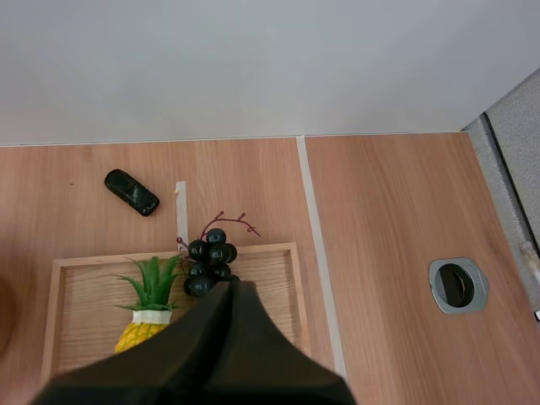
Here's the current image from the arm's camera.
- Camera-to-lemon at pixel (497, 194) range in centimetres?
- not in this picture
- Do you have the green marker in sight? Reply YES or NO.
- NO
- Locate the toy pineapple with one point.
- (143, 325)
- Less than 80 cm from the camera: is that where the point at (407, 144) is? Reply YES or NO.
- YES
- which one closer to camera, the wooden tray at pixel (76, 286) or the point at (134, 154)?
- the wooden tray at pixel (76, 286)
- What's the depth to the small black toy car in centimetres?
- 37.8 cm
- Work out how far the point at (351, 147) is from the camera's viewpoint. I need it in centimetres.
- 46.4 cm
